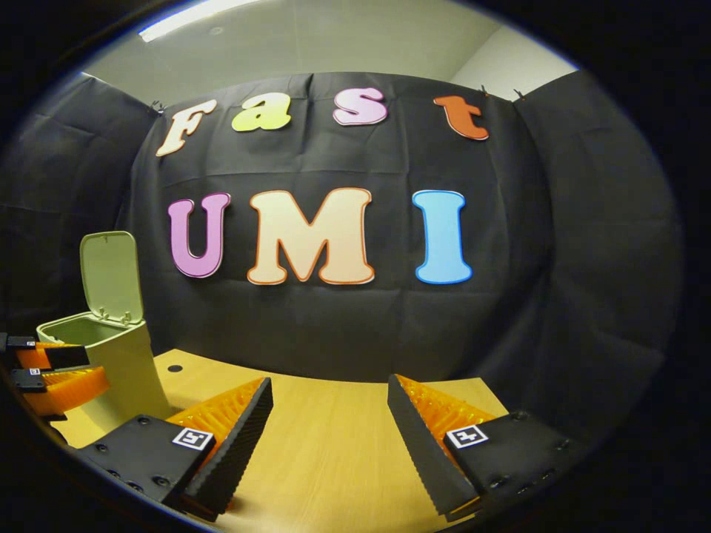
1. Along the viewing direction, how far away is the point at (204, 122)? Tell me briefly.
656 millimetres or so.
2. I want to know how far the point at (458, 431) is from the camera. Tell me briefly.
Approximately 71 millimetres.
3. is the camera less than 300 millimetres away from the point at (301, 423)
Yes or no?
No.
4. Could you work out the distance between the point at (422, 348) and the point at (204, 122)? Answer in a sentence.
I'd say 1258 millimetres.
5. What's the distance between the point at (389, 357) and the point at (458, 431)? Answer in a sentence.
The distance is about 601 millimetres.
